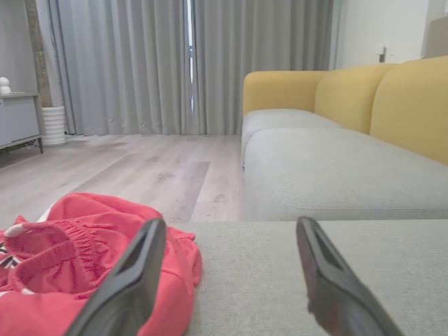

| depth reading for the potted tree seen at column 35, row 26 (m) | 2.99 |
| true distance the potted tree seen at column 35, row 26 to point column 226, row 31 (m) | 1.82 |
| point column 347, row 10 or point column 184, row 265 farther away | point column 347, row 10 |
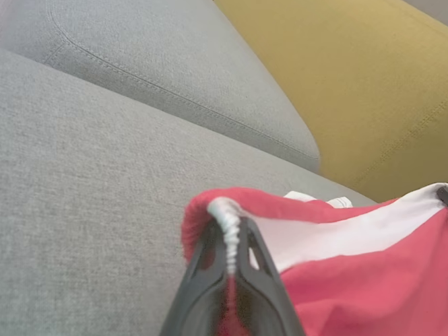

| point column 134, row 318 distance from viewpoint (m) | 0.12 |
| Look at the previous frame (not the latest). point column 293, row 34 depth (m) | 3.61 |
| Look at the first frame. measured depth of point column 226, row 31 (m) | 3.63 |
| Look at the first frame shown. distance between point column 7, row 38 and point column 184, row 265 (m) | 3.48 |
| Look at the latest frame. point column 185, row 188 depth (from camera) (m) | 0.21 |
